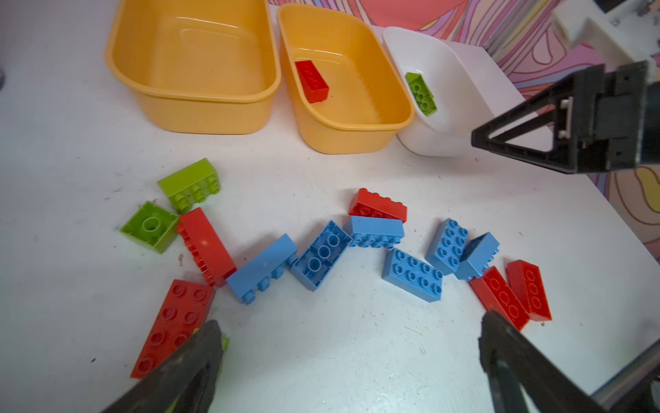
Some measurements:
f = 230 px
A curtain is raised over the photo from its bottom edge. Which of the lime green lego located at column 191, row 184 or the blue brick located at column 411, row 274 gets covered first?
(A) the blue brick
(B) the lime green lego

A

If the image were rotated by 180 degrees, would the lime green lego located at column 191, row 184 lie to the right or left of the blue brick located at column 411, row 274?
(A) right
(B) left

A

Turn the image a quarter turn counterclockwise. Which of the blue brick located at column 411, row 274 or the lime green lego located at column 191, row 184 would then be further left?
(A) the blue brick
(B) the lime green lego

B

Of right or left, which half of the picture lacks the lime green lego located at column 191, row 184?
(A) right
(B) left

A

